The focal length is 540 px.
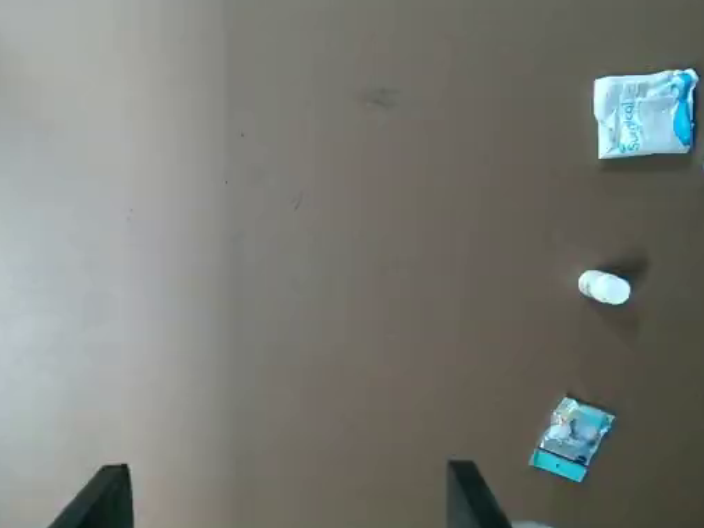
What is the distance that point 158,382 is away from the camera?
2.097ft

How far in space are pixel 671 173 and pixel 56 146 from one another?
708 millimetres

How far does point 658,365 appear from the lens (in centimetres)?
68.1

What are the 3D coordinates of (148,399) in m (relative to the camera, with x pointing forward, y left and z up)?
(0.642, 0.249, -0.165)

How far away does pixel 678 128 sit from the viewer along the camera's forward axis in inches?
25.06

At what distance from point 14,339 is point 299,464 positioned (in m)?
0.377

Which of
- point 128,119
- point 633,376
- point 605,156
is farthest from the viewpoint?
point 633,376

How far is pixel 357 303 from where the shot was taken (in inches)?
25.28

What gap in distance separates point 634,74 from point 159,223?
56.7 cm

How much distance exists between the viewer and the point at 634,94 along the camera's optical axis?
0.630 m

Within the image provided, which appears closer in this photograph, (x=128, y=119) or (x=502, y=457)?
(x=128, y=119)

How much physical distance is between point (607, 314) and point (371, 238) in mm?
302

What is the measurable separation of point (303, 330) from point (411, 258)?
0.155 m

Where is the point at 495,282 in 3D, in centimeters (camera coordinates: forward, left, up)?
(65.1, -17.0, -2.2)

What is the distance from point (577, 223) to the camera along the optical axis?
0.649 metres

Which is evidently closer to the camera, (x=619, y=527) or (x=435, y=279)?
(x=435, y=279)

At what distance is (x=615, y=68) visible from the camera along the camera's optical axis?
62.6cm

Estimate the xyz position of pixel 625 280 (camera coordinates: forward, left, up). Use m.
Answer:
(0.663, -0.327, -0.020)

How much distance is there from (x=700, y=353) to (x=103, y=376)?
0.733m

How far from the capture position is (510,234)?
64.4cm

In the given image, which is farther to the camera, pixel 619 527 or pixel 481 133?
pixel 619 527

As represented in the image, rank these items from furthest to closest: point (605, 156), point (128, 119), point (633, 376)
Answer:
point (633, 376), point (605, 156), point (128, 119)

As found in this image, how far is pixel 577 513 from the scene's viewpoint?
70.3cm
